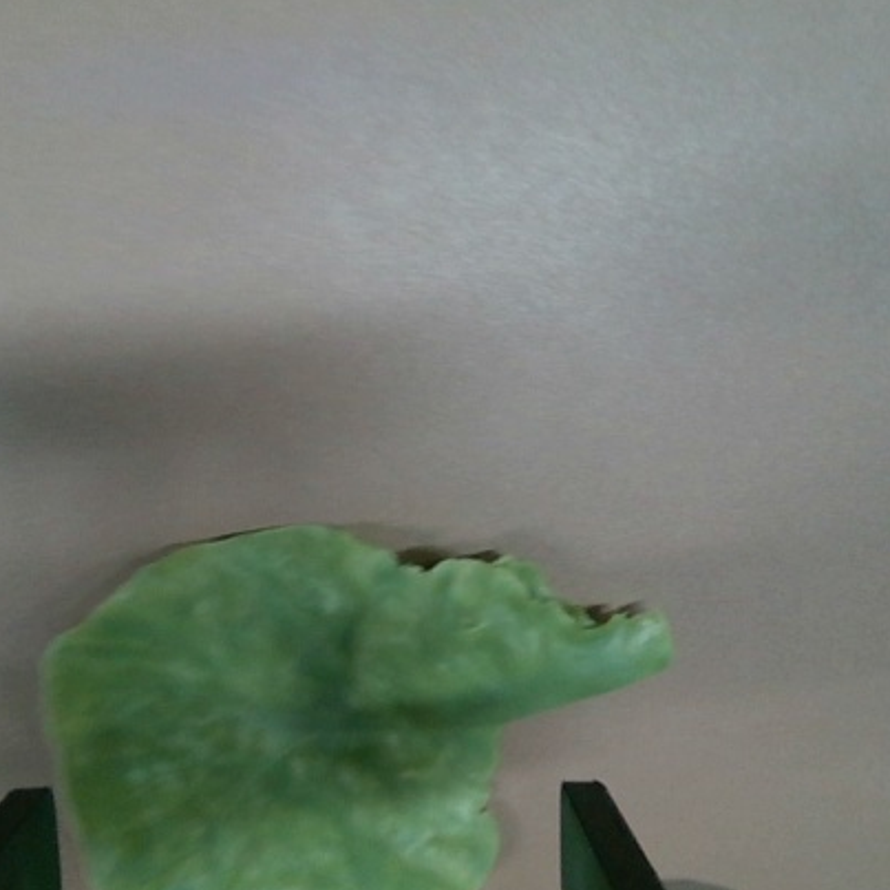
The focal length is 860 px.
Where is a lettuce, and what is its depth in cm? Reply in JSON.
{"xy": [277, 714], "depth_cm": 20.8}
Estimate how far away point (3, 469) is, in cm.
19.6
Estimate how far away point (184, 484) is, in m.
0.199
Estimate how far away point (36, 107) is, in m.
0.179
